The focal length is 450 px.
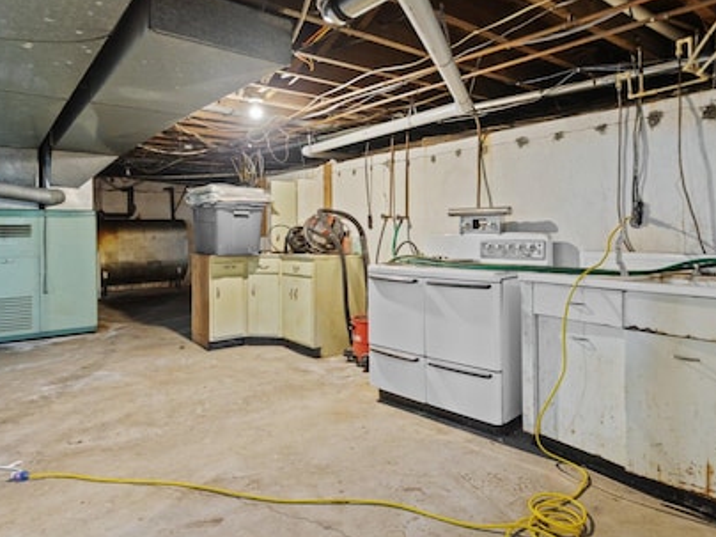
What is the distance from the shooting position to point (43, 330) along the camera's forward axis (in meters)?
5.34

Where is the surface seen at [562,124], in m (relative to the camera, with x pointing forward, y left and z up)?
(2.93, -1.42, 0.99)

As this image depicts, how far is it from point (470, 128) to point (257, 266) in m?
2.56

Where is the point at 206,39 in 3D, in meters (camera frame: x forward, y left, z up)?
(2.14, 0.70, 1.08)

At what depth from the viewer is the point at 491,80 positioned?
3469mm

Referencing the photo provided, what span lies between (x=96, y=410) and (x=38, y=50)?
2.22 meters

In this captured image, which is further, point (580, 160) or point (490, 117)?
point (490, 117)

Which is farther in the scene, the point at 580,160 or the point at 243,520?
the point at 580,160

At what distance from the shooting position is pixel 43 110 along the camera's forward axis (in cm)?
342

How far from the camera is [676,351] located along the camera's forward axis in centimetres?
180

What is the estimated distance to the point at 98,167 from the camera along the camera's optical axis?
540 centimetres

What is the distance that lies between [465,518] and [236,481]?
108 centimetres

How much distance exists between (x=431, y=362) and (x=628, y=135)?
1.85 m

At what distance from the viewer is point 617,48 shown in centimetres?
271

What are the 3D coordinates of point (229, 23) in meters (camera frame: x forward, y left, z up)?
(2.18, 0.61, 1.19)

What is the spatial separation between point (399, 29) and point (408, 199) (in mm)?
1852

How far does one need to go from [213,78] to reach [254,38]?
0.48m

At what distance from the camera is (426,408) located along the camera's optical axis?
294 cm

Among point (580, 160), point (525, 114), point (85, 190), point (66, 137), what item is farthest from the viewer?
point (85, 190)

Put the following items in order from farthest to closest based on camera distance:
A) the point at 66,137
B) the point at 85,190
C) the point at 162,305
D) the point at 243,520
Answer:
the point at 162,305
the point at 85,190
the point at 66,137
the point at 243,520

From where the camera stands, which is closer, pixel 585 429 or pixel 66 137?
pixel 585 429

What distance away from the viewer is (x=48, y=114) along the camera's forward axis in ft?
11.6

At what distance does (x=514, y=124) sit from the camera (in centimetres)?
326
